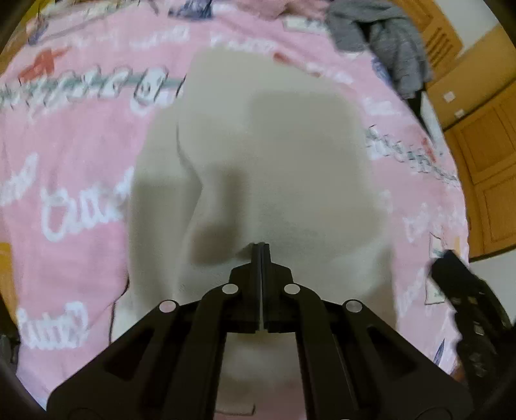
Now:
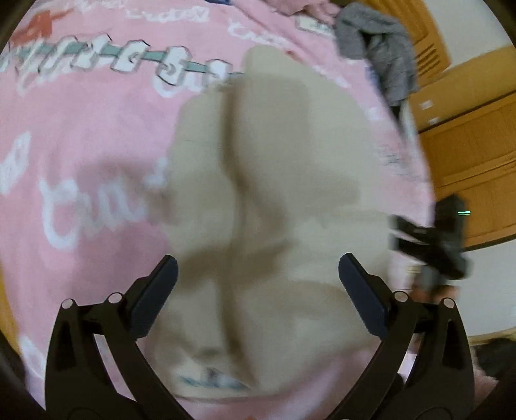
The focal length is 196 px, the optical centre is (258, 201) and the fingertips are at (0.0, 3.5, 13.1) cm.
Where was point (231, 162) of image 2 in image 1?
[185, 161]
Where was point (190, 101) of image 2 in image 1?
[160, 115]
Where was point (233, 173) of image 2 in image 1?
[189, 172]
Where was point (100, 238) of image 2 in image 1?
[80, 234]
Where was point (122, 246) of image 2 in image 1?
[94, 241]
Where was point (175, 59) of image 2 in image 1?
[152, 79]
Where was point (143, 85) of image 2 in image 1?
[123, 107]
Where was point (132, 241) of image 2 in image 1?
[102, 238]
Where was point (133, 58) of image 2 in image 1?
[116, 84]
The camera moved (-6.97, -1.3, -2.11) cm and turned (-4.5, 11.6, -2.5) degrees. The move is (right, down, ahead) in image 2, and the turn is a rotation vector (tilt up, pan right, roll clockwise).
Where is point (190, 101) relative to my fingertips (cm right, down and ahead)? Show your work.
Match in image 1: (160, 115)
Lens distortion: too large to triangulate
Depth ~ 17.4 cm
Right of the camera ~ -7.0 cm
Down from the camera ~ -10.2 cm
Offset = (right, down, depth) - fingertips = (-7.0, -10.2, 17.4) - (0.0, 3.5, 13.1) = (-7.0, -13.7, 4.3) cm
Between the fingers? no
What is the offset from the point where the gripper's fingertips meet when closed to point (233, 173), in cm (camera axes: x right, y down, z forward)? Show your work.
Match in image 1: (189, 172)
Lens distortion: small
Corrected for the turn = (189, 172) rotated by (4.5, -11.6, 2.5) degrees = (141, 148)
Parallax in x = 141 - 233 = -92 px
Pixels from centre = 141 - 258 = -117 px
Depth = (focal length * move right - pixels from centre * move ahead) / parallax = (196 * (-6.97) - (-117) * (-2.11)) / (-92) = (-1366.12 - 246.87) / (-92) = -1612.99 / (-92) = 17.5 cm
Right of the camera = (x - centre x) * depth / focal length = (233 - 258) * 17.5 / 196 = -2.2 cm
Down from the camera = (y - centre y) * depth / focal length = (173 - 201) * 17.5 / 196 = -2.5 cm
Offset = (right, down, depth) - fingertips = (-2.2, -2.5, 17.5) - (0.0, 3.5, 13.1) = (-2.2, -6.0, 4.4) cm
Between the fingers? no
